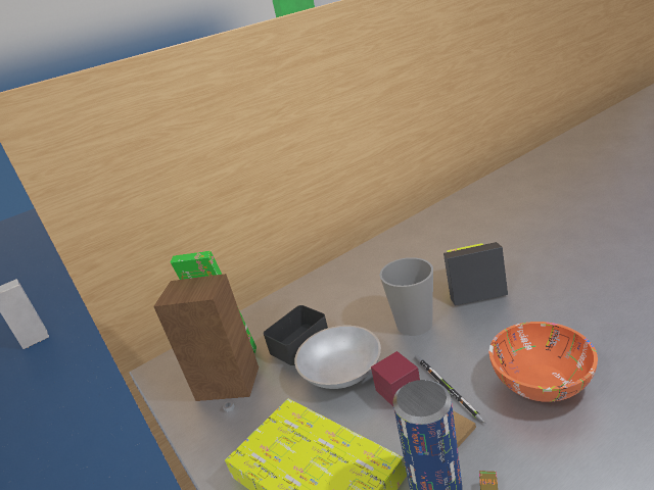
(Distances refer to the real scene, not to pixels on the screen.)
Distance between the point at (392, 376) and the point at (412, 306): 12.3 centimeters
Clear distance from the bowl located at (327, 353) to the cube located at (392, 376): 0.5 centimeters
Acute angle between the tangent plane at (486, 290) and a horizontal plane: 79 degrees
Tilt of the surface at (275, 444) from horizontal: 0 degrees
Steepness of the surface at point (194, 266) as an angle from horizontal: 79 degrees
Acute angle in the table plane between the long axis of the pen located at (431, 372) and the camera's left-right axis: 65 degrees
